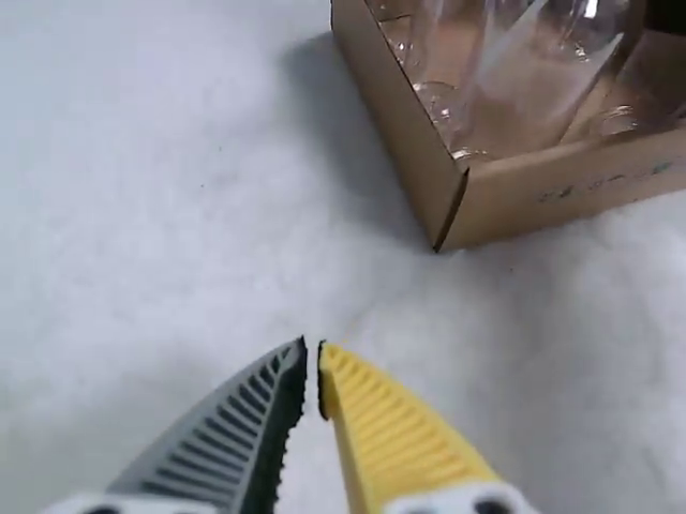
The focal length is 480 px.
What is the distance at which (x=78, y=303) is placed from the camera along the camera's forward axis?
187 mm

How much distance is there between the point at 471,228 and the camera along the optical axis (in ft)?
0.627

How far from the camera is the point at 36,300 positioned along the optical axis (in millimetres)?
188

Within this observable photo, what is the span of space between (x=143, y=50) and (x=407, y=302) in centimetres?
19.4

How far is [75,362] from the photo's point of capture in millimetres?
176

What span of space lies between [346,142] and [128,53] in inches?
5.09

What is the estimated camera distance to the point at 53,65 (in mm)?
250

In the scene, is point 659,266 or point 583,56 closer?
point 583,56

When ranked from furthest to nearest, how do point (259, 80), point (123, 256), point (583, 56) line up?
point (259, 80) > point (123, 256) > point (583, 56)

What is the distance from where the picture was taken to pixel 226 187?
216 mm

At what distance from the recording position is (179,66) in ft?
0.826

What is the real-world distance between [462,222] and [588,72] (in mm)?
63

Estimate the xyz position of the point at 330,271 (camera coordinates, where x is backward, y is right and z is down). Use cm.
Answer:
(-19.7, -0.6, 0.5)

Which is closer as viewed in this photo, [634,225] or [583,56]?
[583,56]

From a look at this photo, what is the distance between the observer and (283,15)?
10.77 inches

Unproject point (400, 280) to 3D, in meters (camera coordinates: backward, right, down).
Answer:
(-0.196, 0.023, 0.009)

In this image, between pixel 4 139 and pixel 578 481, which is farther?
pixel 4 139

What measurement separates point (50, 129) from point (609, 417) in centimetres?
26.7

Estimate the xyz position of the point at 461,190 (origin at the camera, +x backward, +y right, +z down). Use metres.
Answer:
(-0.165, 0.040, -0.024)

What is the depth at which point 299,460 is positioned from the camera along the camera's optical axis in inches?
6.40

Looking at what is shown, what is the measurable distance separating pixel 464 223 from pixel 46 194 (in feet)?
0.584

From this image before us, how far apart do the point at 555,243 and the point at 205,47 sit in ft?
0.665

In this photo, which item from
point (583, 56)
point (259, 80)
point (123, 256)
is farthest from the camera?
point (259, 80)
